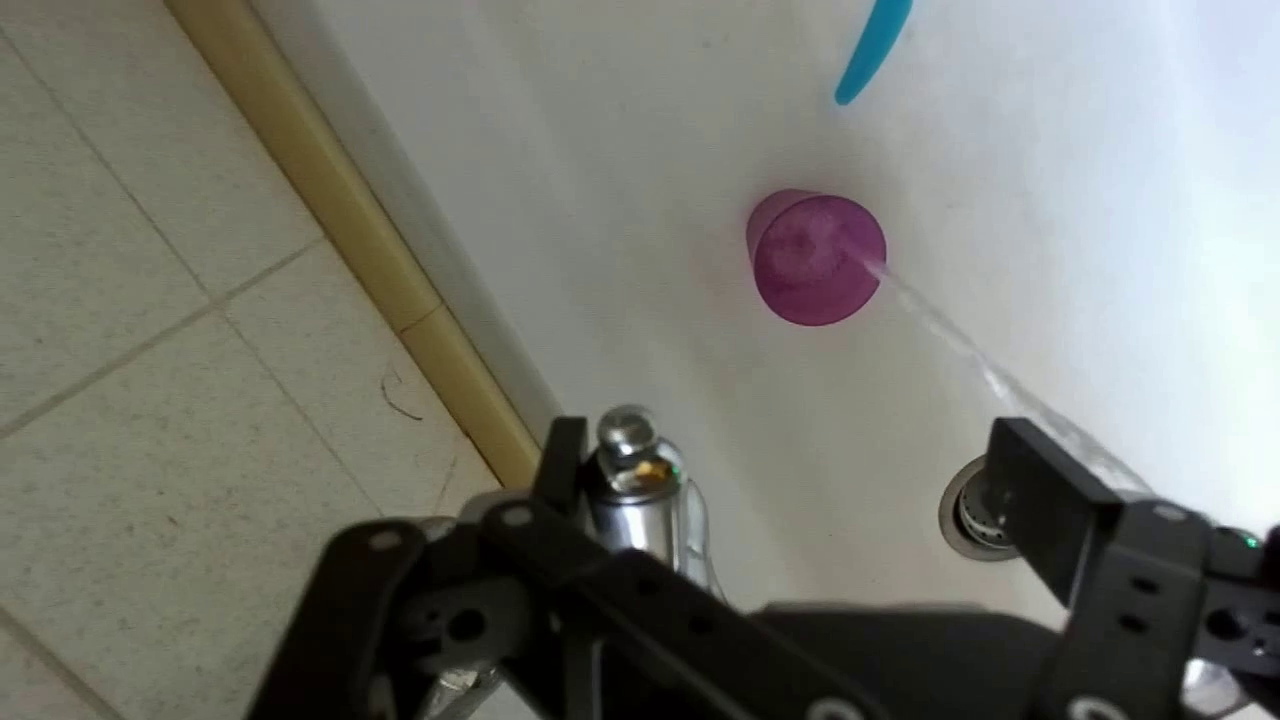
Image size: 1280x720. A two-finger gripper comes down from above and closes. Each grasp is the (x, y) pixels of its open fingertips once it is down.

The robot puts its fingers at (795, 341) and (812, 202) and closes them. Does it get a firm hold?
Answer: No

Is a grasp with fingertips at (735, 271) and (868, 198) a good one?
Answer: Yes

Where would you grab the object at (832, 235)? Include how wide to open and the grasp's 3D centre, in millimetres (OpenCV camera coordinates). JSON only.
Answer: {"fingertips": [[753, 301], [866, 196]], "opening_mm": 90, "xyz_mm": [99, -69, 446]}

